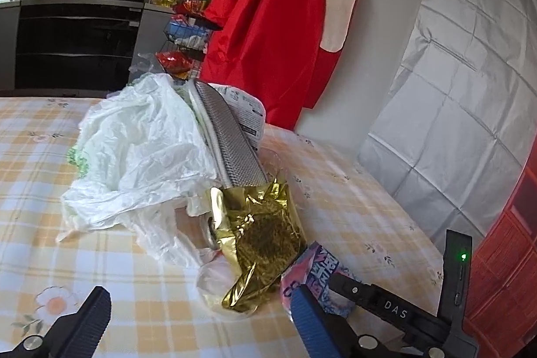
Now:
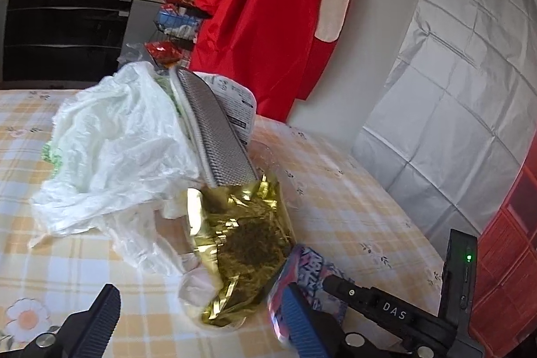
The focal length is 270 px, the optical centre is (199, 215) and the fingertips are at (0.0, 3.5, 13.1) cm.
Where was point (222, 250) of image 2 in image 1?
[240, 242]
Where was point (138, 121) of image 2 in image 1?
[159, 128]
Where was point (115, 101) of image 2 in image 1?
[139, 109]
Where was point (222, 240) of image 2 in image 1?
[241, 233]
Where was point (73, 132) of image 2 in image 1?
[101, 137]
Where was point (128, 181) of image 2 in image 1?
[156, 181]
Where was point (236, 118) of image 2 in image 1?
[247, 126]
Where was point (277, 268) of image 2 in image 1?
[289, 260]
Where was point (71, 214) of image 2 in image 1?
[106, 209]
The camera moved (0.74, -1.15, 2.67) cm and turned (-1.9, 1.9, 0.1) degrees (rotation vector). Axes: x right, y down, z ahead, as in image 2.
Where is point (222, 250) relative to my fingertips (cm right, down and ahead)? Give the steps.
In image 1: (240, 242)
Lens distortion: small
With the camera's turn undone = (240, 242) rotated by (1.9, -1.9, -0.1) degrees = (231, 233)
Shift in y = 233 − 250 = -17 px
Pixels from centre = 233 − 215 = 18 px
Depth = (focal length × move down − pixels from centre × move ahead) ÷ shift = (270 × (-1.15) − 18 × 2.67) ÷ (-17) = (-310.5 − 48.06) ÷ (-17) = -358.56 ÷ (-17) = 21.1 cm
Right of the camera = (x − centre x) × depth ÷ focal length = (222 − 199) × 21.1 ÷ 270 = 1.8 cm
Down from the camera = (y − centre y) × depth ÷ focal length = (250 − 215) × 21.1 ÷ 270 = 2.7 cm
Offset = (right, down, depth) − fingertips = (1.8, 2.7, 21.1) − (0.0, 3.5, 13.1) = (1.8, -0.8, 8.0) cm
Would the fingertips close on that exact spot? no
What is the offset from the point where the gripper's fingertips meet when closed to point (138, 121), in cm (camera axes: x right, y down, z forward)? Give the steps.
In image 1: (159, 128)
Lens distortion: too large to triangulate
Depth ≈ 22.4 cm
Right of the camera ≈ -5.4 cm
Down from the camera ≈ -8.3 cm
Offset = (right, down, depth) − fingertips = (-5.4, -8.3, 22.4) − (0.0, 3.5, 13.1) = (-5.4, -11.8, 9.3) cm
Would the fingertips close on that exact spot? no
